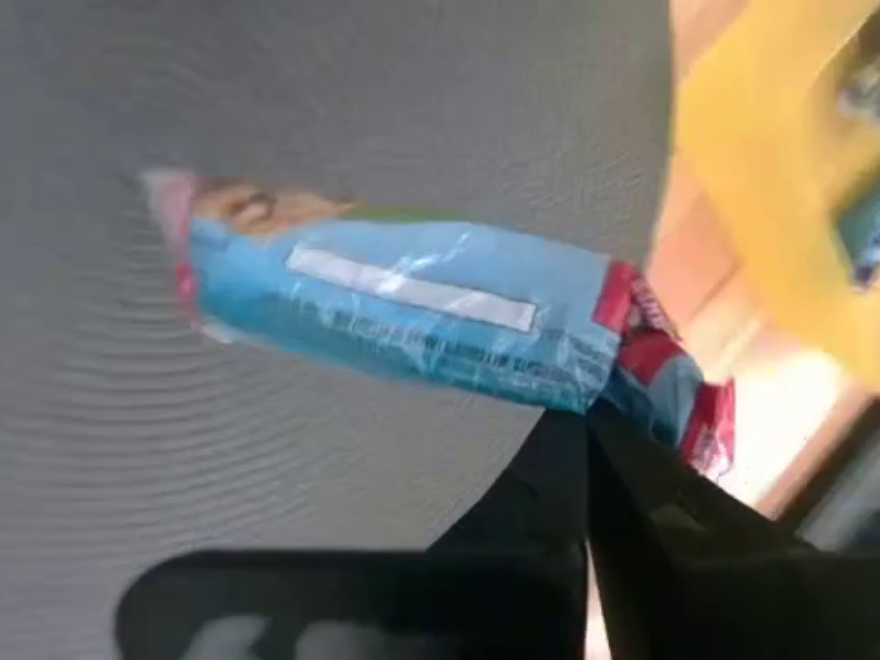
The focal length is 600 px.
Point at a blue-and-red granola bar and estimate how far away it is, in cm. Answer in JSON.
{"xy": [385, 314], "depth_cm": 10.0}
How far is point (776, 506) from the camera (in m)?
0.416
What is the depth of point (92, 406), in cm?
17.5
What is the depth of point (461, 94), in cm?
19.6
